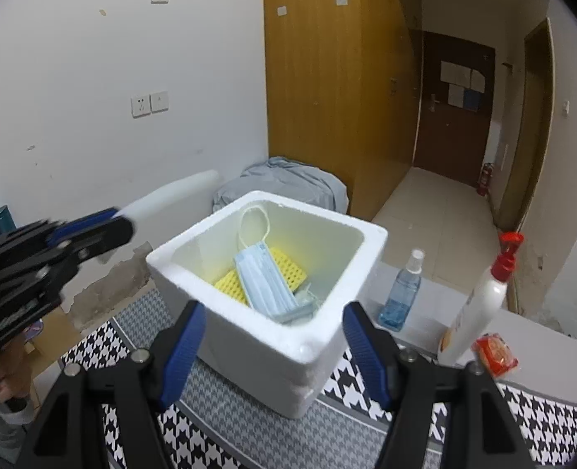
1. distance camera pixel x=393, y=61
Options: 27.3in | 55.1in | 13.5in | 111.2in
55.1in
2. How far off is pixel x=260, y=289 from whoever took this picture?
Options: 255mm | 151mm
255mm
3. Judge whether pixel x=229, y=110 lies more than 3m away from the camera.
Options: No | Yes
No
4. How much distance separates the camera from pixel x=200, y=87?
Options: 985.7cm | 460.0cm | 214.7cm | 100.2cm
100.2cm
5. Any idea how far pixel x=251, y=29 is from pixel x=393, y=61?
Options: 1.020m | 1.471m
1.020m
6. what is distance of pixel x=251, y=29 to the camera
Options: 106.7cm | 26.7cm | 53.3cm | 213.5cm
106.7cm
